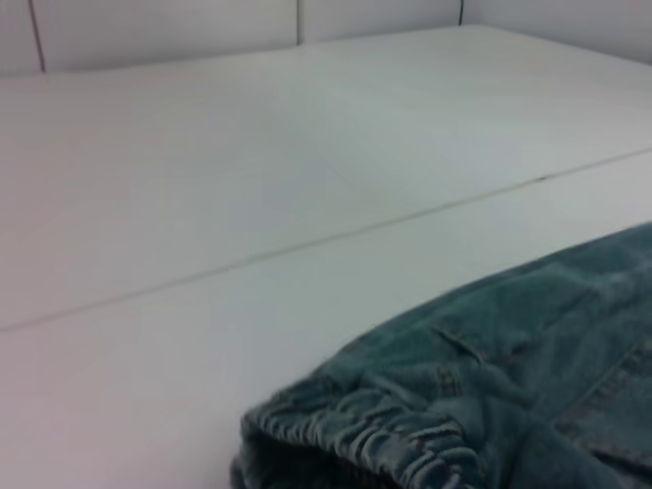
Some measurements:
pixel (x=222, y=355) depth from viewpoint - 342 millimetres
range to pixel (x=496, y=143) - 642 millimetres
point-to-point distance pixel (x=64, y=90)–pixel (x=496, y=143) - 525 millimetres
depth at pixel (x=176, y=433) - 293 millimetres
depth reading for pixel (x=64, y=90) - 780 millimetres
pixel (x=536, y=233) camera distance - 471 millimetres
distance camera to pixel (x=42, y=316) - 369 millimetres
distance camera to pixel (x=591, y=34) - 1056 millimetres
